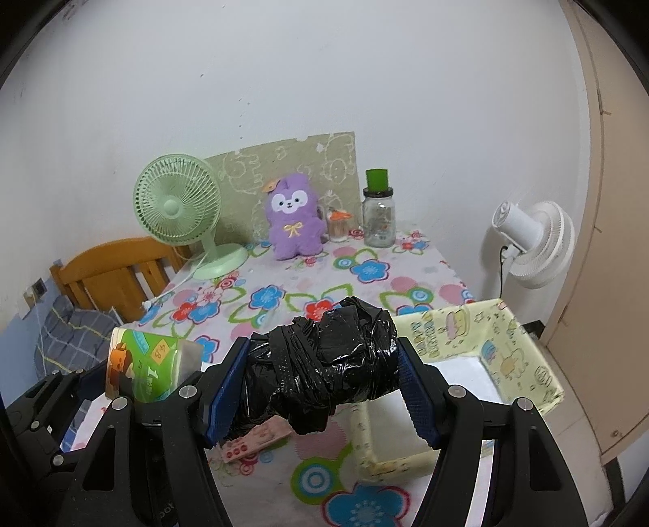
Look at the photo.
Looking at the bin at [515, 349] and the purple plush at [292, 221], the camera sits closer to the bin.
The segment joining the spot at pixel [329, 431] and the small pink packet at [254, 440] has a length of 8.8 cm.
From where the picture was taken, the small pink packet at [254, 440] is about 23.5 cm away.
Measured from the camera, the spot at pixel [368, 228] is 58.3 cm away.
